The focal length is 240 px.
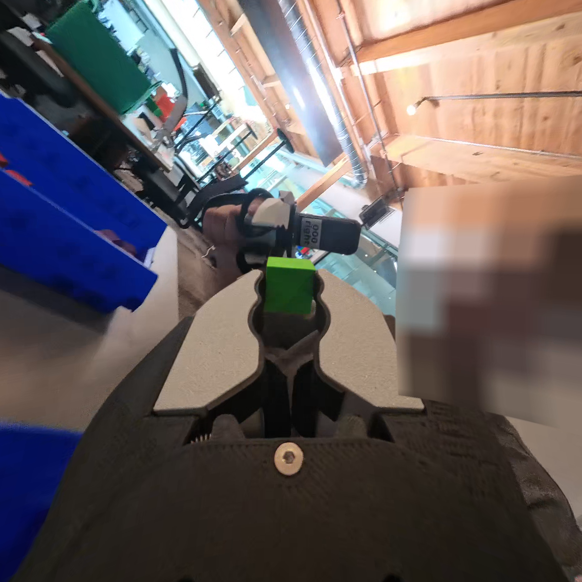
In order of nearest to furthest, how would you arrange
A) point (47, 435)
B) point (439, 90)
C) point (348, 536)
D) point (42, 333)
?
point (348, 536) → point (47, 435) → point (42, 333) → point (439, 90)

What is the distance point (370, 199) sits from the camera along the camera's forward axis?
468.7 centimetres

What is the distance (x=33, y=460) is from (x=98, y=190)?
1.432 feet

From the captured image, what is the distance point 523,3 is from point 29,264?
3163 mm

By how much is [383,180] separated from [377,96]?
1.240m

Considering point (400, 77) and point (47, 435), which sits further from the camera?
point (400, 77)

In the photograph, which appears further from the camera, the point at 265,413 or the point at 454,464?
the point at 265,413

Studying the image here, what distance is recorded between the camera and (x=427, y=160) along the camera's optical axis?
3240 millimetres

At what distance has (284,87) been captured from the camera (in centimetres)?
368.1

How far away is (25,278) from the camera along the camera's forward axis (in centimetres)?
28.9

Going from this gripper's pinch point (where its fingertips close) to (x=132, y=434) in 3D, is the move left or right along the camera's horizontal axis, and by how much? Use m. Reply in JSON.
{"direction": "left", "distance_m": 0.036}

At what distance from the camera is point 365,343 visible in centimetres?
8.1

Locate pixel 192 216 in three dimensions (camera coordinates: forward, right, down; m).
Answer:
(1.945, -0.786, -0.595)

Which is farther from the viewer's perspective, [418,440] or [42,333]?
[42,333]

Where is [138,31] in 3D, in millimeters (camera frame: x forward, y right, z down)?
(4180, -2613, -4445)

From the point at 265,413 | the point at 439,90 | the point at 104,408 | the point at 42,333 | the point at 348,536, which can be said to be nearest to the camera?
the point at 348,536

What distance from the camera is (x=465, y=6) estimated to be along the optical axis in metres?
2.114

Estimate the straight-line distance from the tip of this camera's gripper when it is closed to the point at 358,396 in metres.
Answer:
0.089

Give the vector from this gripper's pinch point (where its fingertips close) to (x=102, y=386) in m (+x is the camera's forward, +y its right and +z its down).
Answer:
(0.134, -0.214, 0.119)

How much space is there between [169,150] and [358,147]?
3.164m

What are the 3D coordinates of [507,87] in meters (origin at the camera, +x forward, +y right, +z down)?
(2.245, 1.994, -1.874)

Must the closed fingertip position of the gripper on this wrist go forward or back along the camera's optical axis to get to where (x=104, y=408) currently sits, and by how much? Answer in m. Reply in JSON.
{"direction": "back", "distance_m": 0.081}

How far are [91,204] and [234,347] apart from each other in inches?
19.94

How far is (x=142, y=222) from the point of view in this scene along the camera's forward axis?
46.9cm

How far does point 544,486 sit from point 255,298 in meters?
0.427

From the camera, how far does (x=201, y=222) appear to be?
317mm

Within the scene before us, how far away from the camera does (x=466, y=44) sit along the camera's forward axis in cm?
196.8
